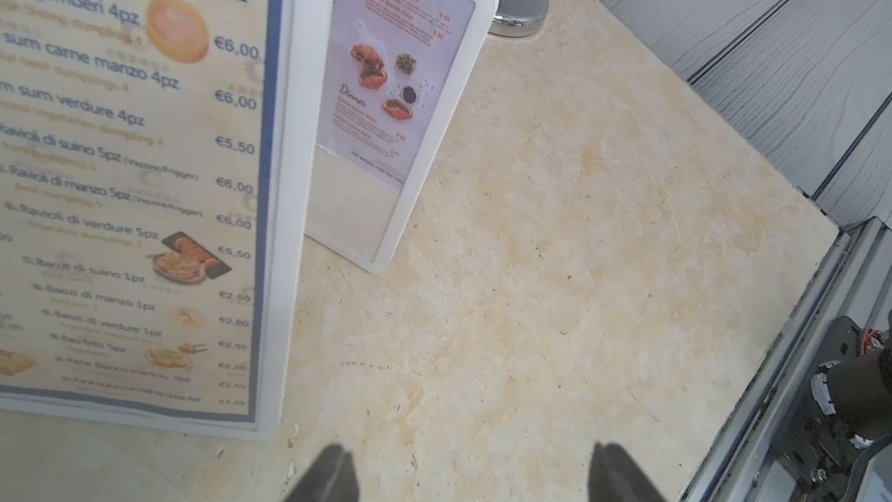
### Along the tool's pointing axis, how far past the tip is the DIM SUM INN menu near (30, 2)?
Looks like 0.085 m.

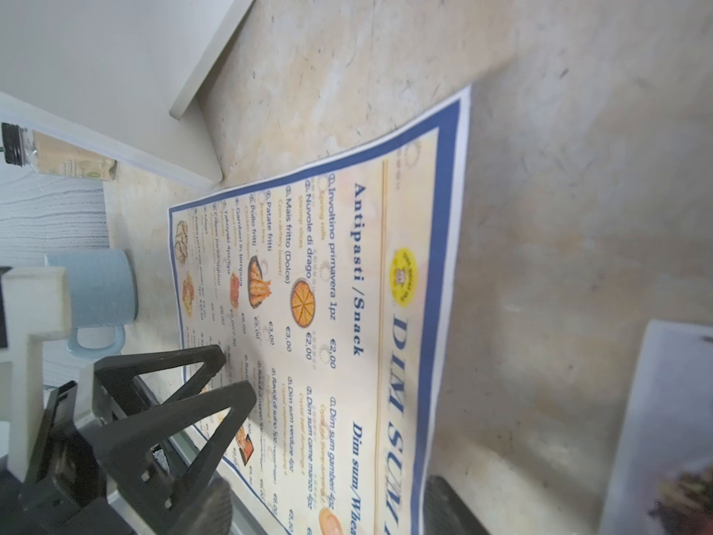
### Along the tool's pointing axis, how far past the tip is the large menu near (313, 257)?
Looks like 0.079 m.

